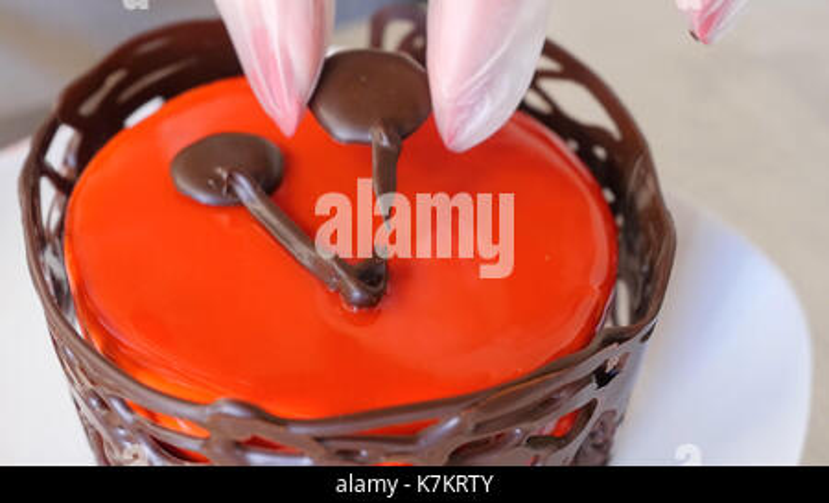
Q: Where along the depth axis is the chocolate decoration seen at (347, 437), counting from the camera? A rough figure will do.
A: about 243 mm
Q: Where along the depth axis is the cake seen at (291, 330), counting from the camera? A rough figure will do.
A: about 257 mm
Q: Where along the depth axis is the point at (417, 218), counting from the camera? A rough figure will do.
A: about 271 mm
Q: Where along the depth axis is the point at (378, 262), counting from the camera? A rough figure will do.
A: about 259 mm
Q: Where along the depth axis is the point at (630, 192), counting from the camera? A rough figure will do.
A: about 298 mm
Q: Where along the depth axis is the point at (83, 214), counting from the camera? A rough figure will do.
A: about 274 mm
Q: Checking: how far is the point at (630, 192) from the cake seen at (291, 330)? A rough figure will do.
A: about 81 mm
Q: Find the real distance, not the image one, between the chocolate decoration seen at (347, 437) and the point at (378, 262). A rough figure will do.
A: about 33 mm
